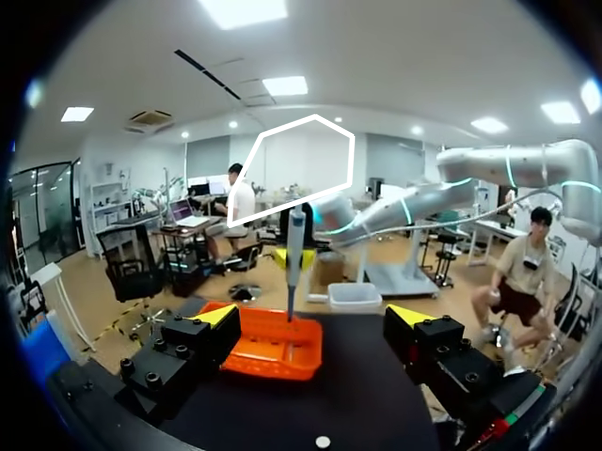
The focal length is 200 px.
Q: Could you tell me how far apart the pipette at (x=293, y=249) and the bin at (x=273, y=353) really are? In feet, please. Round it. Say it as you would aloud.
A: One foot.
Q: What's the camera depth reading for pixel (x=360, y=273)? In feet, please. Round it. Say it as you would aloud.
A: Six feet.
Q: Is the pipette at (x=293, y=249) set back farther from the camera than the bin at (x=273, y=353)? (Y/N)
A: N.
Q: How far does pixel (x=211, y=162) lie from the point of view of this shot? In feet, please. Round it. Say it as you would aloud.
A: Seventeen feet.
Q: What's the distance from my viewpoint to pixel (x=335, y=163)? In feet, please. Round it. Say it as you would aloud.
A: Sixteen feet.
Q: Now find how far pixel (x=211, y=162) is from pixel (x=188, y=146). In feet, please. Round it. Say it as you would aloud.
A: Four feet.
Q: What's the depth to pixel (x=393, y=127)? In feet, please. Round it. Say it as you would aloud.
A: Twelve feet.
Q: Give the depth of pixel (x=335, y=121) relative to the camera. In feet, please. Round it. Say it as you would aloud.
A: Thirteen feet.
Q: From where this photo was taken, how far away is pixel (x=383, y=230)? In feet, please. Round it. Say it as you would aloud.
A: Two feet.
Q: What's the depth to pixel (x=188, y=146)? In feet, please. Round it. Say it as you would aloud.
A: Sixteen feet.
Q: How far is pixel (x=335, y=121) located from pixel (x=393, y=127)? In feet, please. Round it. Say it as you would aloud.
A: Four feet.
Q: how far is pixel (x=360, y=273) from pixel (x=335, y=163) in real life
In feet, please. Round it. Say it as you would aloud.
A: Twelve feet.
